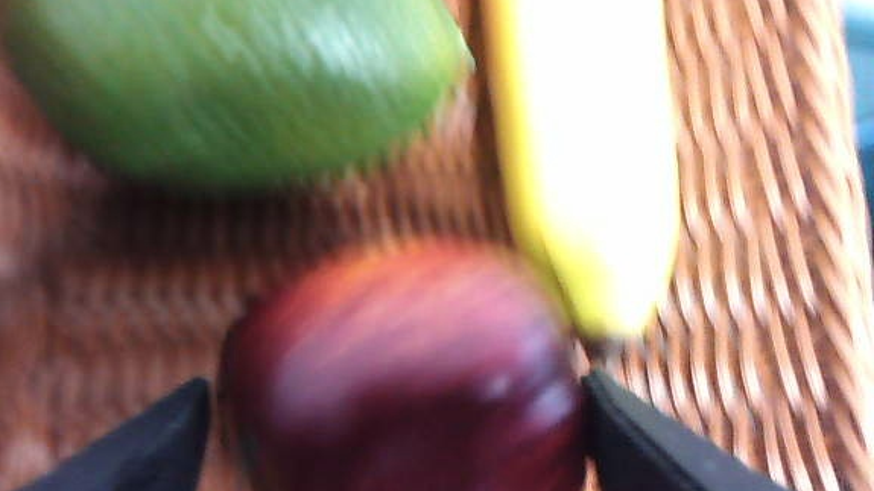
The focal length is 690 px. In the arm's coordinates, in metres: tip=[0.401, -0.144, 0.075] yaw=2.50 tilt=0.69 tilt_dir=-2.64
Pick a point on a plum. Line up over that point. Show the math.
Plum: at (403, 426)
Going straight down, the gripper lands at: (404, 394)
Gap right in the image ≈ -0.007 m
Gap up in the image ≈ -0.005 m
Image right, in the arm's axes = (cos(yaw), sin(yaw)) = (cos(2.50), sin(2.50)) = (-0.801, 0.598)
Image up, in the arm's axes = (-sin(yaw), cos(yaw)) = (-0.598, -0.801)
Move = gap right × image right + gap up × image up = -0.007 × (-0.801, 0.598) + (-0.005) × (-0.598, -0.801) = (0.009, 0.000) m
New position = tip + move = (0.401, -0.144) + (0.009, 0.000) = (0.410, -0.144) m
Length of the move = √(0.009² + 0.000²) = 0.009 m
Lined up to begin with (within 0.02 m)? 0.009 < 0.02, so yes
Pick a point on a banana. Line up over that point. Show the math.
Banana: at (576, 93)
Going straight down, the gripper lands at: (404, 394)
Gap right in the image ≈ 0.039 m
Gap up in the image ≈ 0.063 m
Image right, in the arm's axes = (cos(yaw), sin(yaw)) = (cos(2.50), sin(2.50)) = (-0.801, 0.598)
Image up, in the arm's axes = (-sin(yaw), cos(yaw)) = (-0.598, -0.801)
Move = gap right × image right + gap up × image up = 0.039 × (-0.801, 0.598) + 0.063 × (-0.598, -0.801) = (-0.069, -0.027) m
New position = tip + move = (0.401, -0.144) + (-0.069, -0.027) = (0.332, -0.171) m
Length of the move = √((-0.069)² + (-0.027)²) = 0.074 m
Lined up to begin with (within 0.02 m)? 0.074 ≥ 0.02, so no
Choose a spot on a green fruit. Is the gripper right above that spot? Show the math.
Green fruit: at (230, 46)
Going straight down, the gripper lands at: (404, 394)
Gap right in the image ≈ -0.034 m
Gap up in the image ≈ 0.054 m
Image right, in the arm's axes = (cos(yaw), sin(yaw)) = (cos(2.50), sin(2.50)) = (-0.801, 0.598)
Image up, in the arm's axes = (-sin(yaw), cos(yaw)) = (-0.598, -0.801)
Move = gap right × image right + gap up × image up = -0.034 × (-0.801, 0.598) + 0.054 × (-0.598, -0.801) = (-0.005, -0.064) m
New position = tip + move = (0.401, -0.144) + (-0.005, -0.064) = (0.396, -0.208) m
Length of the move = √((-0.005)² + (-0.064)²) = 0.064 m
Lined up (within 0.02 m)? 0.064 ≥ 0.02, so no
